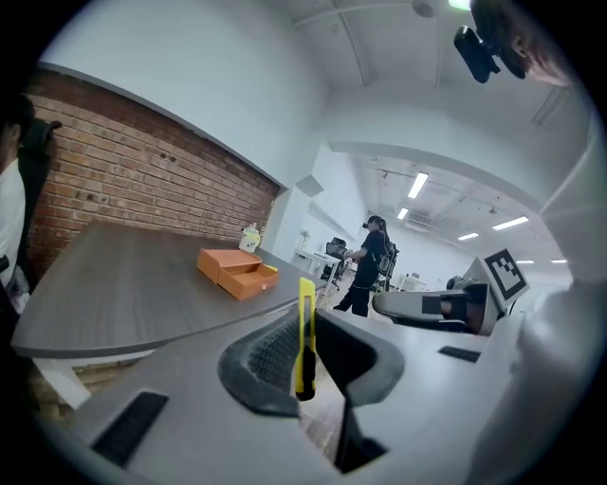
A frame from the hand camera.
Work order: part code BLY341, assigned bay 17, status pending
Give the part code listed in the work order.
The part code is BLY341.
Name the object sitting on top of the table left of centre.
an open orange box
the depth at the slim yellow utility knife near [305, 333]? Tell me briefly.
0.096 m or so.
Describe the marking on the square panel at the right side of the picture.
It has a black-and-white blocky pattern, like a fiducial marker.
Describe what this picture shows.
A fisheye view from a gripper shows a yellow utility knife held between its jaws beside a grey table with an orange box on it, with people in a bright white room with a brick wall section.
